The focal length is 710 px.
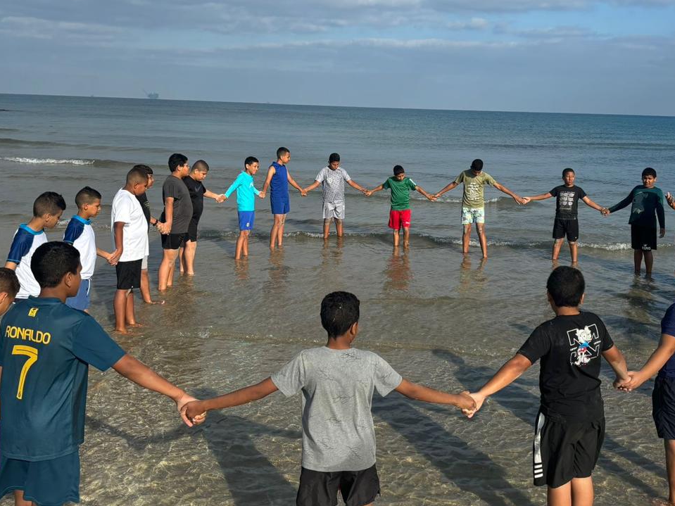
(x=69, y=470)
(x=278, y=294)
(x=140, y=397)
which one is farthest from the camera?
(x=278, y=294)

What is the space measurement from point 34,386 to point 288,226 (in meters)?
14.7

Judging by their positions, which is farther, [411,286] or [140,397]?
[411,286]

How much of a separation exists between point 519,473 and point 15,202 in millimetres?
19615

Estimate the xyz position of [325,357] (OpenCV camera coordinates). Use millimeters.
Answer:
(-59, 552, 3816)

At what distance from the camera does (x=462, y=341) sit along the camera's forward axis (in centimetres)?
934

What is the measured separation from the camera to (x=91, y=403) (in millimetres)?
7128

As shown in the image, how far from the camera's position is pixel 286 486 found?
223 inches

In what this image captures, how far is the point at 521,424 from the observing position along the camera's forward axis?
6.76m

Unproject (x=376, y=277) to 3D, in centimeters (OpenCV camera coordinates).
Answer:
(74, 44, 1297)

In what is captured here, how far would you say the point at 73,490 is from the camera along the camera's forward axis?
401cm

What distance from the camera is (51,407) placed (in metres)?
3.85

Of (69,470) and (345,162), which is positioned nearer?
(69,470)

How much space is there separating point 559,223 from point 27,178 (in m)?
21.9

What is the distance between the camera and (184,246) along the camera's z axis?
490 inches

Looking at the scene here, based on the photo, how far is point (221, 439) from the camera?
6.44 metres

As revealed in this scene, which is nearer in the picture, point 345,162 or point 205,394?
point 205,394

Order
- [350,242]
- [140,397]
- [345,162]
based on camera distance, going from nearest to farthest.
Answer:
[140,397] < [350,242] < [345,162]

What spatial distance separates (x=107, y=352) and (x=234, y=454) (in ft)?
8.74

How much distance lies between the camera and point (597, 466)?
5924 millimetres

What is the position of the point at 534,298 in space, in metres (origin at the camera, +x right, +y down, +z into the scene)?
(3.27, 0.75, 11.56)

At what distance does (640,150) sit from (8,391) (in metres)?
62.7

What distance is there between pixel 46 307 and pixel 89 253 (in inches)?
145
